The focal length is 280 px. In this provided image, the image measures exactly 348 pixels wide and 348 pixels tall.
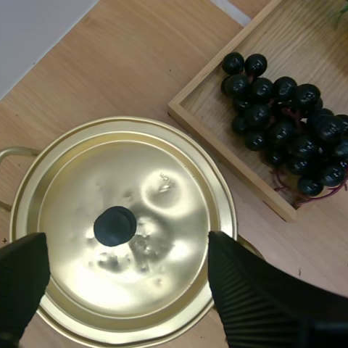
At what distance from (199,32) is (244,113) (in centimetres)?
11.2

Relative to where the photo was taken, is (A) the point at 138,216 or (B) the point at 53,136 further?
(B) the point at 53,136

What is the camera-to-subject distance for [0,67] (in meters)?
0.30

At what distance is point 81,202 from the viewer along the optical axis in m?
0.21

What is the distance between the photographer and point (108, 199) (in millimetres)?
208

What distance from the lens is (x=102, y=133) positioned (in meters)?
0.21

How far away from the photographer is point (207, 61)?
0.30 m

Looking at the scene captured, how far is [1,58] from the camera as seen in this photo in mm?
300

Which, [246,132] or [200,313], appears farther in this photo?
[246,132]

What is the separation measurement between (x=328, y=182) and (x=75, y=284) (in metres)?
0.21

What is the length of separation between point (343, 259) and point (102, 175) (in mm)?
235

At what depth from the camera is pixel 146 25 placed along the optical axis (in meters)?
0.30

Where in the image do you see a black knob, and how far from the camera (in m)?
(114, 225), 0.180 m

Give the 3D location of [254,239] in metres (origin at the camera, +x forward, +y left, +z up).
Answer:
(0.275, -0.077, -0.062)

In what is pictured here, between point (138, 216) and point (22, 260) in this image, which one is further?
point (138, 216)

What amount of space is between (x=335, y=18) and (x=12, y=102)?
34.6 centimetres

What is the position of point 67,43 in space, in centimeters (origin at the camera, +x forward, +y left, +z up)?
(30.1, 11.7, 14.4)

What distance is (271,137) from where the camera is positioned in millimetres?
239
